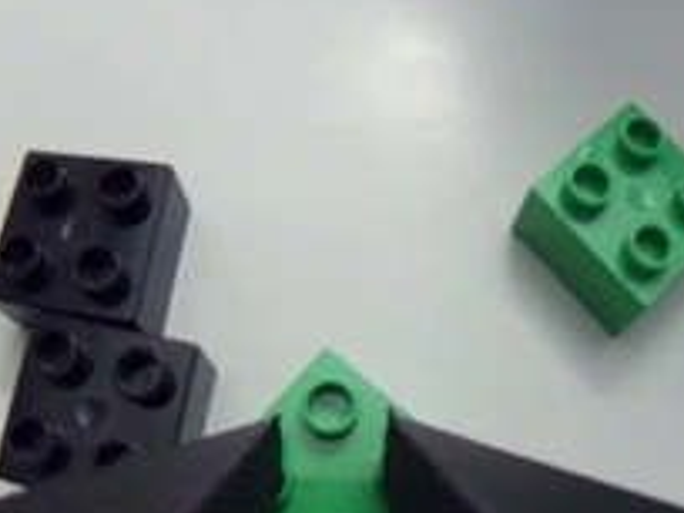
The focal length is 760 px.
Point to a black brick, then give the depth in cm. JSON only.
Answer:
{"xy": [105, 390], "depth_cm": 12.5}

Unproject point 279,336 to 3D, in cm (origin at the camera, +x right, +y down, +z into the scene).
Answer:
(-1.2, 1.6, 14.7)

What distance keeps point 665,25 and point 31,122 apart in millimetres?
157

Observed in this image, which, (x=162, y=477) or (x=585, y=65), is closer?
(x=162, y=477)

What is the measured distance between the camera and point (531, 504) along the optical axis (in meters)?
0.062

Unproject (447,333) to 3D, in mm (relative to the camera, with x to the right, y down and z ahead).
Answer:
(20, 15, 147)

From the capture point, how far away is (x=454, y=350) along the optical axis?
145 mm

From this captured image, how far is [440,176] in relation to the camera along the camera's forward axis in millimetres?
159

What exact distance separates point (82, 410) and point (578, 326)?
95mm

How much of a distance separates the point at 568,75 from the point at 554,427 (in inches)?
3.19

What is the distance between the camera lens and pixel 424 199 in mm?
157

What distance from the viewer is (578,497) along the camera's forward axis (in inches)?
2.48

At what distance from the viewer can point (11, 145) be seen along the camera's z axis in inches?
6.42

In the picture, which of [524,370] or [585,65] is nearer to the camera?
[524,370]

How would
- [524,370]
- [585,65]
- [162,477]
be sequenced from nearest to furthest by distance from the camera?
[162,477] < [524,370] < [585,65]

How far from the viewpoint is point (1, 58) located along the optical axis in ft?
0.566

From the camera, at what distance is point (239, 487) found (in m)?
0.080

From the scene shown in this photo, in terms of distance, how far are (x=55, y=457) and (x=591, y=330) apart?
4.07 inches
